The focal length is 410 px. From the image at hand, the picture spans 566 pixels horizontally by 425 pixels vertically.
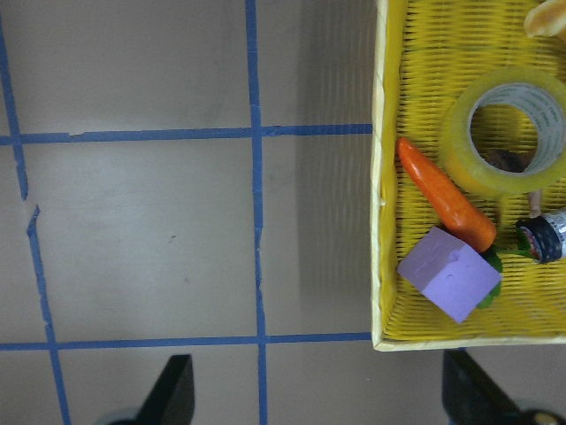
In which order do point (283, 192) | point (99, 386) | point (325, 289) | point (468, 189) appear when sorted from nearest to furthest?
point (468, 189) → point (283, 192) → point (325, 289) → point (99, 386)

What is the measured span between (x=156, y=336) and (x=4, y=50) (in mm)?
331

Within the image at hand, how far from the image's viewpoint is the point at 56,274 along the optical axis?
45.2 cm

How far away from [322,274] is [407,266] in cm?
9.2

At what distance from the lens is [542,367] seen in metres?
0.49

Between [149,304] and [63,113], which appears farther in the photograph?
[149,304]

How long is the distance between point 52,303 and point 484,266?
45.5cm

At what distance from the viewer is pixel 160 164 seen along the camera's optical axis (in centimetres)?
41.8

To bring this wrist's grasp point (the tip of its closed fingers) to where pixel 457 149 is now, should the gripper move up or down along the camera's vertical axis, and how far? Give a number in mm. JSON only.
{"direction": "up", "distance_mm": 113}

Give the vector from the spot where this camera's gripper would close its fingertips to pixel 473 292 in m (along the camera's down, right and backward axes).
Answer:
(0.015, 0.164, -0.220)

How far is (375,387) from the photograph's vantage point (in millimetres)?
494

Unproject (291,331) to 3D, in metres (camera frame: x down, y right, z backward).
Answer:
(0.135, 0.008, -0.472)

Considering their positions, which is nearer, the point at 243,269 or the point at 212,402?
the point at 243,269

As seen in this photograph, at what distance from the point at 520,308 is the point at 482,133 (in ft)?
0.61

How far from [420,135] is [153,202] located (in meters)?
0.28

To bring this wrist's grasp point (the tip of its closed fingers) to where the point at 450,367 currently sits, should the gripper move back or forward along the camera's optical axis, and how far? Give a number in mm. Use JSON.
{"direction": "back", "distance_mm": 22}

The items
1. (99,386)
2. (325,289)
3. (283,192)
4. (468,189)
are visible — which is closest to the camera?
(468,189)

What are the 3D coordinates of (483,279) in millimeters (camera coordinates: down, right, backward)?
(60, 184, -379)

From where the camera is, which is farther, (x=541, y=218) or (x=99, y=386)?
(x=99, y=386)

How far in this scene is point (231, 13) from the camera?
38.1cm

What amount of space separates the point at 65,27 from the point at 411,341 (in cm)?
44.1

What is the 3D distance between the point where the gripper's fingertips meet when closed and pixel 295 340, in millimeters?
327

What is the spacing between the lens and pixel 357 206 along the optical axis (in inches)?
16.99

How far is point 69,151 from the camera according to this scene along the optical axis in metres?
0.41

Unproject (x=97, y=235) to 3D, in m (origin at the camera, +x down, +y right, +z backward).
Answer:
(0.024, -0.199, -0.439)

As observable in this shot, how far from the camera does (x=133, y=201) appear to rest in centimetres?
42.9

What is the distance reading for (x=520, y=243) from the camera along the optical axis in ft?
1.40
